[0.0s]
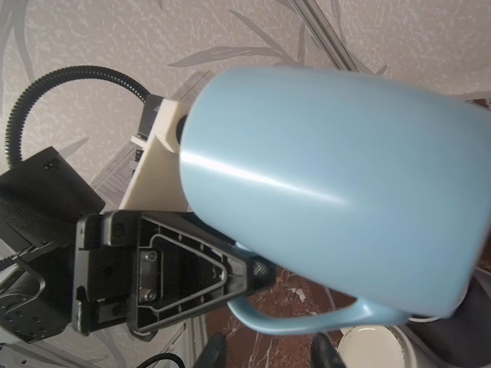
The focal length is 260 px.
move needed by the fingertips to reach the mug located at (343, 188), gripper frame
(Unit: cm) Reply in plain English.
Head 2.3 cm to the right, 5.7 cm up and 0.4 cm forward.
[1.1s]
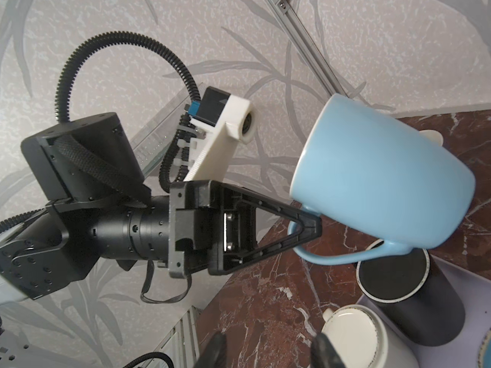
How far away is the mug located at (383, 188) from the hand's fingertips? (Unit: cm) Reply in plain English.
About 11.6 cm.
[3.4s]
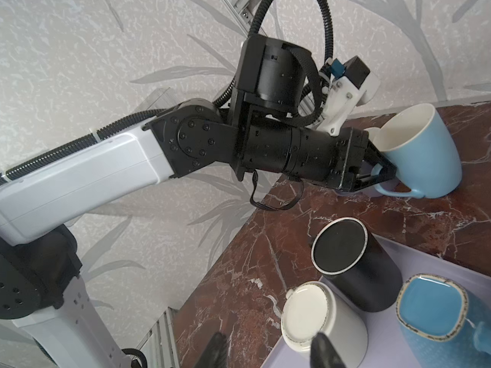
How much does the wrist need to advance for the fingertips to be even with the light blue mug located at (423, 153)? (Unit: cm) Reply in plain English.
I'd say 24.4 cm.
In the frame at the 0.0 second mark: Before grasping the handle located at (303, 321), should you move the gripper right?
Yes
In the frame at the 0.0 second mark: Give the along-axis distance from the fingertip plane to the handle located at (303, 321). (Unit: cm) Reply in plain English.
Approximately 1.9 cm.
